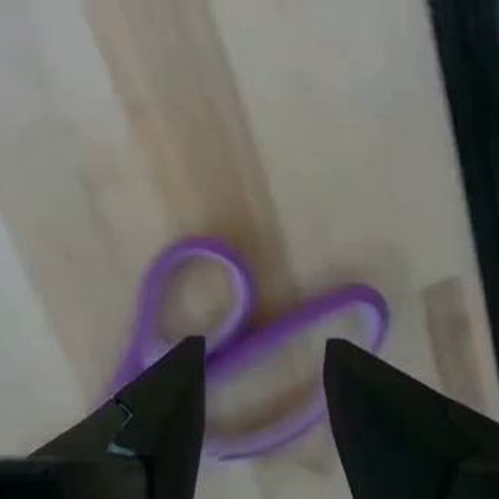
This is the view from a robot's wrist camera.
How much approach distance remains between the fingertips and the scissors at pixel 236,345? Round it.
6 cm.

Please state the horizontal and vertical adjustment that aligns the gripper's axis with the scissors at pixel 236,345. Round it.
Left by 1 cm, down by 3 cm.

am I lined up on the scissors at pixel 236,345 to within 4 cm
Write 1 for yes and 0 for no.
1

